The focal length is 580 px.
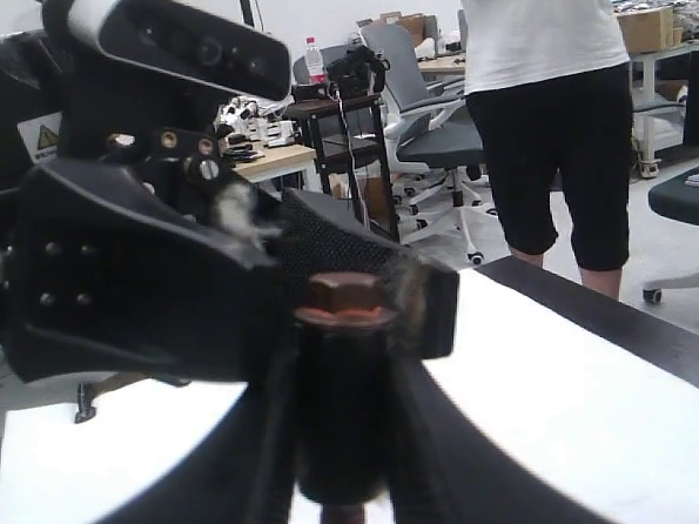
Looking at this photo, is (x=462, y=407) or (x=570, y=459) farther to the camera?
(x=462, y=407)

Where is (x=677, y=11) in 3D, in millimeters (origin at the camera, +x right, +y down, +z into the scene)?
(1658, -1270, 2894)

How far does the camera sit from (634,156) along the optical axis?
2.970 m

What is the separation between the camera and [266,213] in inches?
7.61

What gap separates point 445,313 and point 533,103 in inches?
55.02

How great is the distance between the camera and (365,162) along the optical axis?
215.4 cm

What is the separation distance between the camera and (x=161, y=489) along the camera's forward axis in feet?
0.233

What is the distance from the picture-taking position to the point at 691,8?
2.897 meters

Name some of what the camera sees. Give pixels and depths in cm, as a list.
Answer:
- bolt (345,297): 10.9 cm
- black sleeve (342,412): 10.6 cm

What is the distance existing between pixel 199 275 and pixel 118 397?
0.612 metres

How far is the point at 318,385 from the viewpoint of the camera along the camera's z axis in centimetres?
10.6

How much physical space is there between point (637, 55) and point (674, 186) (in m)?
1.391

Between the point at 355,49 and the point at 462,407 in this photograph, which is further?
the point at 355,49

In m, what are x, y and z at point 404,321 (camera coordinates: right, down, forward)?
(0.013, 0.014, 0.140)

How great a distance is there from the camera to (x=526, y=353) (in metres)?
0.605

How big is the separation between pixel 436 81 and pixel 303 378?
3.516 meters

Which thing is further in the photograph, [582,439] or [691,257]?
[691,257]

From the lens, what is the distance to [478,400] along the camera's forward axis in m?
0.548
